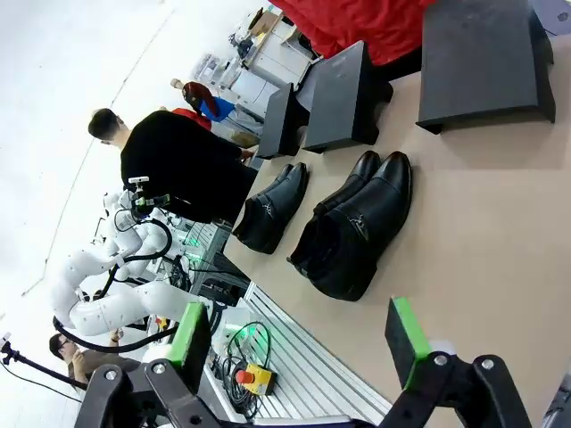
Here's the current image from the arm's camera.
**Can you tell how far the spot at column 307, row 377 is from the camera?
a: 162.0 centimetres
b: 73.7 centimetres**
b

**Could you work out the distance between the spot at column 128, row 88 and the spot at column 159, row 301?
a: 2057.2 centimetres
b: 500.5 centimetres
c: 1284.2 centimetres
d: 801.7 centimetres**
b

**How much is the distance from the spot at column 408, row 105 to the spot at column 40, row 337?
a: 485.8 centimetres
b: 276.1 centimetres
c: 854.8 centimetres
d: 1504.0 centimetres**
a

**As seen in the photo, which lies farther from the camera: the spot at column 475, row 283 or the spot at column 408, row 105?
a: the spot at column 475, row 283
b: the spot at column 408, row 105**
b

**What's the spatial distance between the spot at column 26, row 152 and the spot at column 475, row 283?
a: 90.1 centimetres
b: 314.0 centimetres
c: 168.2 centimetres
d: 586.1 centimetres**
d

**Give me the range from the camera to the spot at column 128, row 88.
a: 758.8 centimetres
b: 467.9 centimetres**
b

